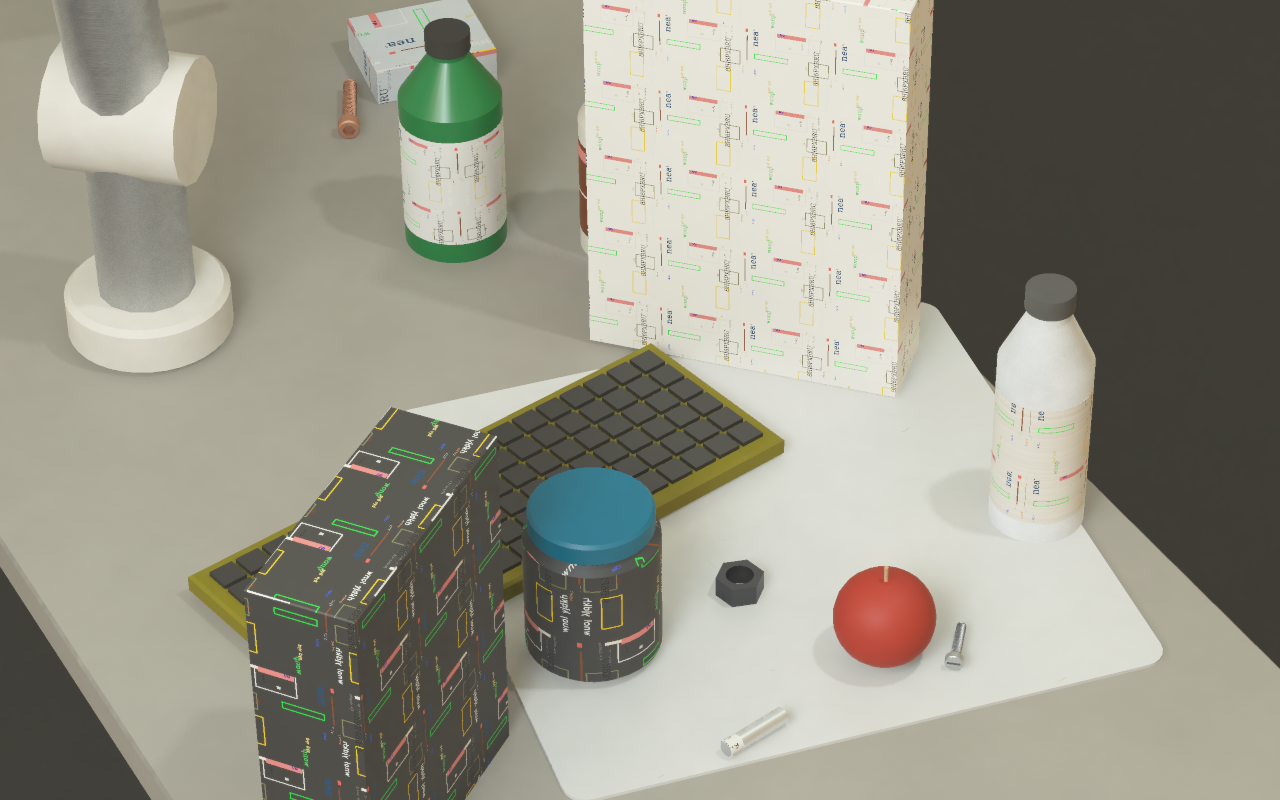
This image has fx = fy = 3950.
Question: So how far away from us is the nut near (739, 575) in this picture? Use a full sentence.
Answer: The depth of the nut near (739, 575) is 2.4m.

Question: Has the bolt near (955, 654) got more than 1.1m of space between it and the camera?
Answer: yes

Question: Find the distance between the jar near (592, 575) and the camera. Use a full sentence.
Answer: The jar near (592, 575) sits 2.2m from the camera.

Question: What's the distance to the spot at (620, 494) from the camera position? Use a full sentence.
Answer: The camera is separated from the spot at (620, 494) by 2.3m.

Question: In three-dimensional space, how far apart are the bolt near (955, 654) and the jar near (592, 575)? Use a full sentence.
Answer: The segment joining the bolt near (955, 654) and the jar near (592, 575) has a length of 0.2m.

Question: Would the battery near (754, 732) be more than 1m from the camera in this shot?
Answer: yes

